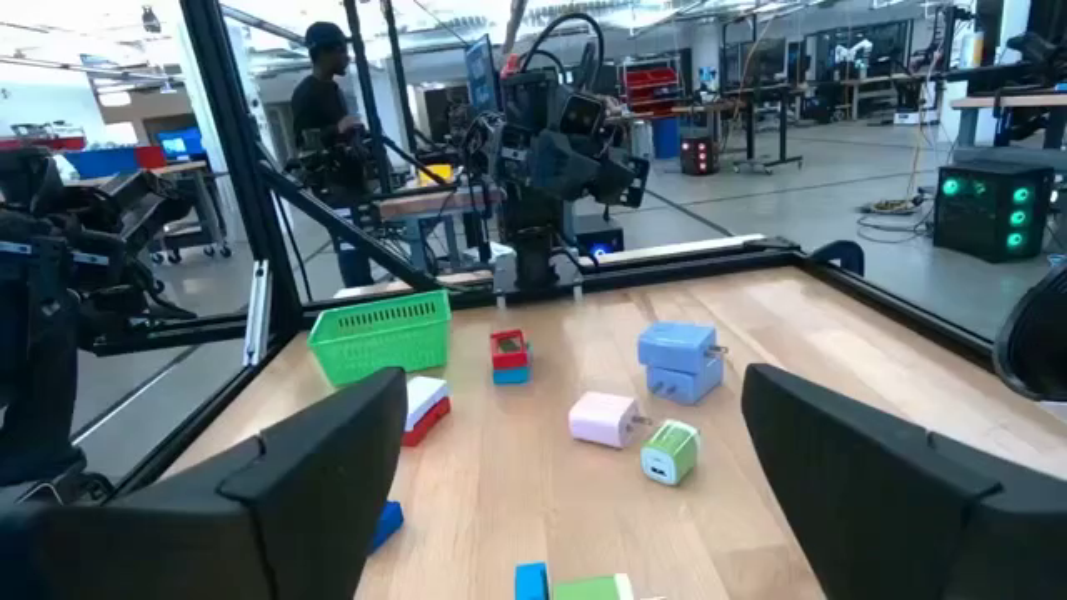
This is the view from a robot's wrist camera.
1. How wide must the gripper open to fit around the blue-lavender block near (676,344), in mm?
41
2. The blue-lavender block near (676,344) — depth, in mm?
452
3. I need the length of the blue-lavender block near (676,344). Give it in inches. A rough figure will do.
2
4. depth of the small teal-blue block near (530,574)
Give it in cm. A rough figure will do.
27
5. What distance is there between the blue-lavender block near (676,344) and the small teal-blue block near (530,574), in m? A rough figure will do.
0.24
